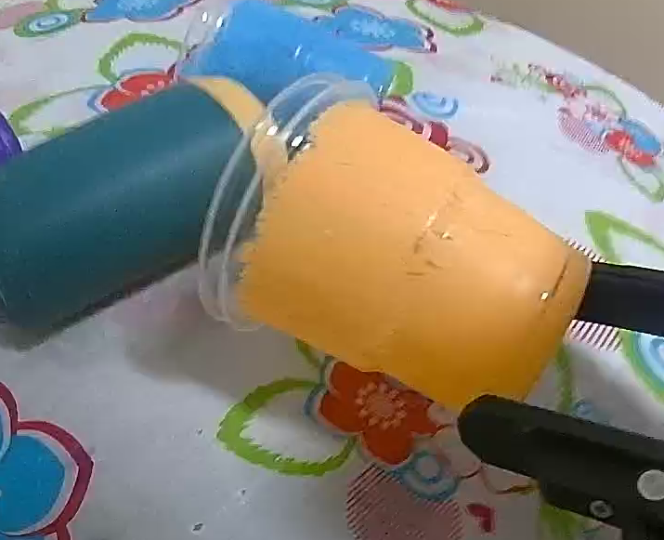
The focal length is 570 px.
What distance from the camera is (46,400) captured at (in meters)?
0.171

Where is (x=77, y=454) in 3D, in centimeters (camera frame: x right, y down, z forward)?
(-8.0, 5.6, 15.9)

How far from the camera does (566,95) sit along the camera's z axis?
0.368m

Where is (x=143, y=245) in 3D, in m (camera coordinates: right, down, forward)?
(-0.061, -0.010, 0.180)

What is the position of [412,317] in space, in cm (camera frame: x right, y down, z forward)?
(1.8, 1.0, 12.5)

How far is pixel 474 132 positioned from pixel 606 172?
0.273 ft

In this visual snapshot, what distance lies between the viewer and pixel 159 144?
18.1 cm

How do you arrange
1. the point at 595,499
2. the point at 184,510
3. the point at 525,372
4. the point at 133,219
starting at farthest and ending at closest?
the point at 133,219 → the point at 184,510 → the point at 525,372 → the point at 595,499

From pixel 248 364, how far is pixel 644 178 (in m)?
0.274

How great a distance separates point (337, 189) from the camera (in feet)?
0.408

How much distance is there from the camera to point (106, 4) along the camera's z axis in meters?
0.396

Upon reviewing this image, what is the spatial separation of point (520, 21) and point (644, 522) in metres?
1.381

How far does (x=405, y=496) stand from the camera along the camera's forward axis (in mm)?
166

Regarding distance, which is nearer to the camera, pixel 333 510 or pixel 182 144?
pixel 333 510

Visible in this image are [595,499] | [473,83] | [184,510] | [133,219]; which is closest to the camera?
[595,499]

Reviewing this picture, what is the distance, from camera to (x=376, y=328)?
0.425 feet

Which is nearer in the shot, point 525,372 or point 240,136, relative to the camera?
point 525,372

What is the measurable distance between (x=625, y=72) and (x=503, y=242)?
4.311 ft

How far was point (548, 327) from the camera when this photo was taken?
0.123 metres

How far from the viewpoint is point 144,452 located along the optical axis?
0.537 ft

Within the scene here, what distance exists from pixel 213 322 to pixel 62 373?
5.6 centimetres

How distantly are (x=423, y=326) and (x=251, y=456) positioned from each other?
0.076m

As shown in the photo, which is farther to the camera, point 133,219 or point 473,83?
point 473,83
